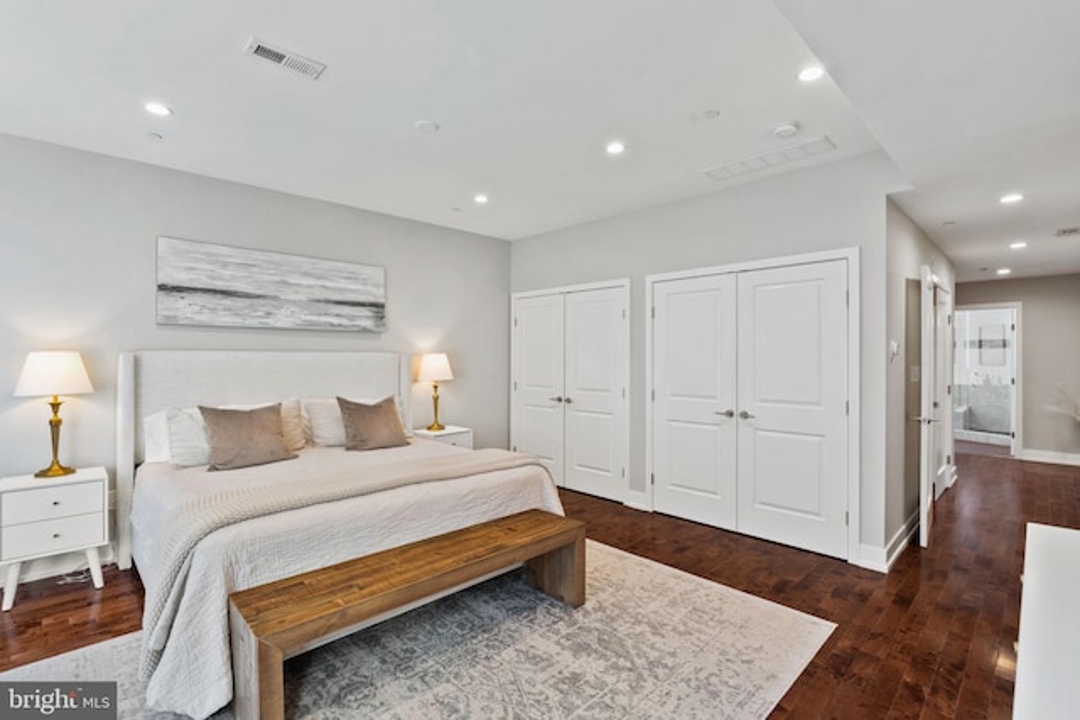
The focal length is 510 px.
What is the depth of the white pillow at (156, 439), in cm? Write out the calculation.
Edge pixels: (155, 412), (157, 462)
Real span ≈ 32.8 cm
Span in the image = sqrt((157 - 155)^2 + (462 - 412)^2) = 50 px
Distance = focal length * real span / span in the image = 510 * 32.8 / 50 = 334.6 cm
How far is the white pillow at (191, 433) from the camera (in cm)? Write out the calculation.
Edge pixels: (188, 407), (188, 467)
Real span ≈ 37.1 cm
Span in the image = 467 - 407 = 60 px
Distance = focal length * real span / span in the image = 510 * 37.1 / 60 = 315.4 cm
